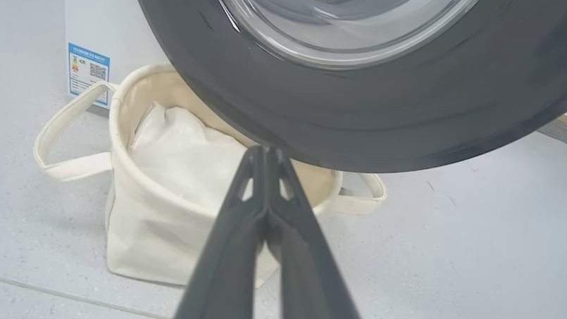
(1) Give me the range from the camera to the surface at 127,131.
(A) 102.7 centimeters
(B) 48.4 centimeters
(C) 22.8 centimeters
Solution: (B) 48.4 centimeters
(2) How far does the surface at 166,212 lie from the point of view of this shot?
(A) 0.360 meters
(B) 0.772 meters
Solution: (A) 0.360 meters
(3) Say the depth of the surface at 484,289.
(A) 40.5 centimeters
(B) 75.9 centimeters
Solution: (B) 75.9 centimeters
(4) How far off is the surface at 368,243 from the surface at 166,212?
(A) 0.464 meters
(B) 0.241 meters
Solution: (A) 0.464 meters
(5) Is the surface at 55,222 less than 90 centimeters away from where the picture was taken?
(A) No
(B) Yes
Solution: (B) Yes
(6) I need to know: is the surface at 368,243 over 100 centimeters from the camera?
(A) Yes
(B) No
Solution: (B) No
